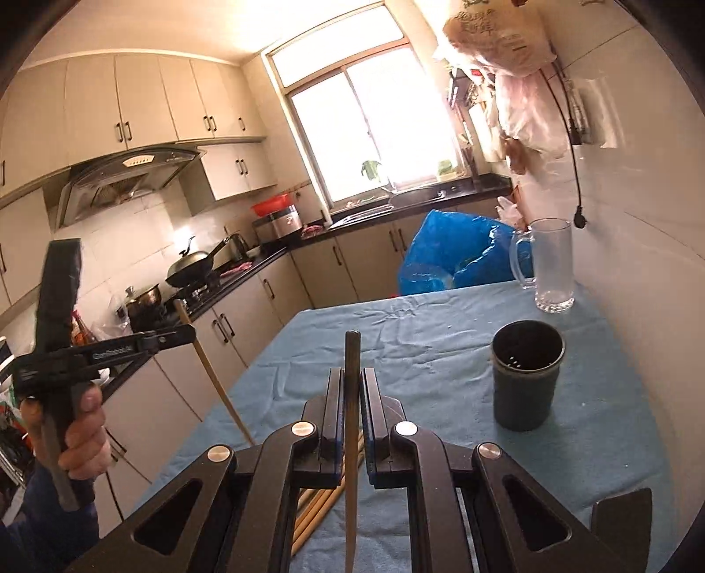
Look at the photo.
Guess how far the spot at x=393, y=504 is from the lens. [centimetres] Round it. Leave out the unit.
22
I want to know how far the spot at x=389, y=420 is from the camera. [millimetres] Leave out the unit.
85
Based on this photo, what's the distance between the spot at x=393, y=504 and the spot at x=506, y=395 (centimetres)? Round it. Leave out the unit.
16
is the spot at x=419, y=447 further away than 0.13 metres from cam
No.
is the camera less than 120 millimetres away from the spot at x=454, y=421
No.
